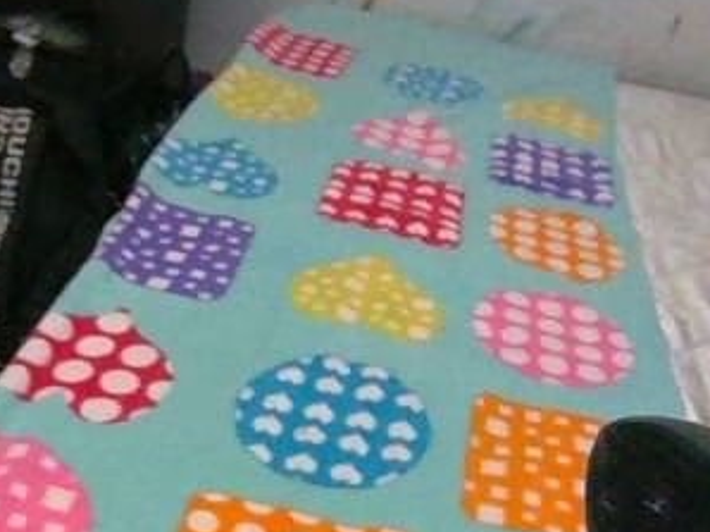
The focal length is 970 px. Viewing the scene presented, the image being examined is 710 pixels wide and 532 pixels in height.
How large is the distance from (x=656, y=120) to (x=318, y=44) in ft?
1.416

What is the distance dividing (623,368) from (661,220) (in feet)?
0.978

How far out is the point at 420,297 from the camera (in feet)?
2.601

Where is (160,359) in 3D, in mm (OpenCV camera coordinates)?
(-133, 64, 649)

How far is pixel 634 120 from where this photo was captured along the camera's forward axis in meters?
1.269

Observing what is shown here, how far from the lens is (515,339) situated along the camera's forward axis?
766 millimetres

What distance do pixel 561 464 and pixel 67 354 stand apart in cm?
33.6

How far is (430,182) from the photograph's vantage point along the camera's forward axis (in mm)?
979

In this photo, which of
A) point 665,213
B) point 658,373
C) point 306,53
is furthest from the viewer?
point 306,53

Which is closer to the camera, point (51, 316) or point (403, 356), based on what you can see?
point (51, 316)

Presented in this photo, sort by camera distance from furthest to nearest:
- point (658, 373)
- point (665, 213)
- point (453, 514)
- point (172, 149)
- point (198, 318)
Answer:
point (665, 213) > point (172, 149) > point (658, 373) > point (198, 318) > point (453, 514)

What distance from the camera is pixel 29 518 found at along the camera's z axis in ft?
1.630

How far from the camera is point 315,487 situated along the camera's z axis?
572 mm

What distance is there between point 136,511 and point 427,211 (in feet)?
1.576

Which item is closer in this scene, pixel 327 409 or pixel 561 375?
pixel 327 409

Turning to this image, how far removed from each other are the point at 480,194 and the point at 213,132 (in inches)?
10.60

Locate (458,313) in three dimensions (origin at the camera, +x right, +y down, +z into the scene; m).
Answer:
(0.081, 0.040, 0.784)

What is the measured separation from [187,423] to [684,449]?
1.751 feet

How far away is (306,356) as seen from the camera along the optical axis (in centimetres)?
68.9

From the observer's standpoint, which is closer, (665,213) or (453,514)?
(453,514)

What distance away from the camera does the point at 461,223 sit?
0.918m

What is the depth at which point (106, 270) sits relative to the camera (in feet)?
2.380

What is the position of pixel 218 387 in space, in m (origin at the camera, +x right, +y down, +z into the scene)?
(-0.091, 0.082, 0.637)
